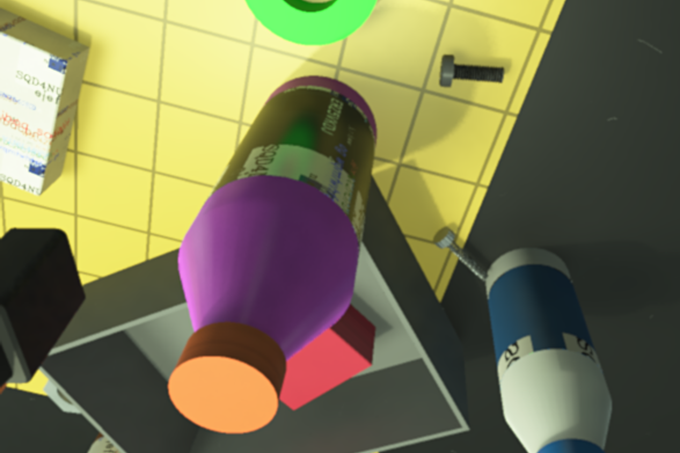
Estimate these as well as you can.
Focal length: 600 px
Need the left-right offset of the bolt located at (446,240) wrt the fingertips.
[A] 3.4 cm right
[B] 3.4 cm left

[A]

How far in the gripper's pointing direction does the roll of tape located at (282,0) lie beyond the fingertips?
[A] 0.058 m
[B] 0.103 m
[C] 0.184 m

[C]

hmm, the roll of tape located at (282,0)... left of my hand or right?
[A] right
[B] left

[B]

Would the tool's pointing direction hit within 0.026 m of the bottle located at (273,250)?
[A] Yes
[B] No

[B]

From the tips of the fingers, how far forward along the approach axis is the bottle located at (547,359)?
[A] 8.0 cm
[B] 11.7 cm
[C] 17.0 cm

[B]

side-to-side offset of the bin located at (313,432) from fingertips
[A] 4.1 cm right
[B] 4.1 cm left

[B]

